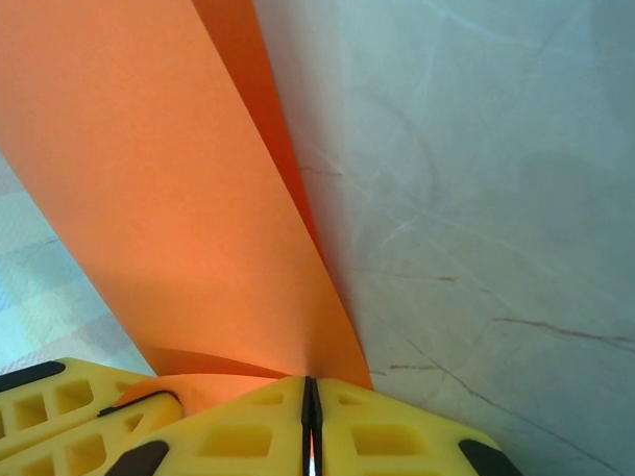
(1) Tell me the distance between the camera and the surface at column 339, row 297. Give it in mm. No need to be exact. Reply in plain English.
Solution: Approximately 78 mm.
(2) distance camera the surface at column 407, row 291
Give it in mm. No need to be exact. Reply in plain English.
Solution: It's roughly 67 mm from the lens.
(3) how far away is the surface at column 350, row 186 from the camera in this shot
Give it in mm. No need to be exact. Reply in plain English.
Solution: Around 66 mm.
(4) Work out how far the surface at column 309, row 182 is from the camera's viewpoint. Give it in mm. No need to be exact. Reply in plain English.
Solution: It's about 71 mm away.
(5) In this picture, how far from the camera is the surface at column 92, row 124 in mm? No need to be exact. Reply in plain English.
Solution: Looks like 89 mm.
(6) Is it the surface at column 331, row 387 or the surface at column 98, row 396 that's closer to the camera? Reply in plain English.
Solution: The surface at column 331, row 387, by the look of it.
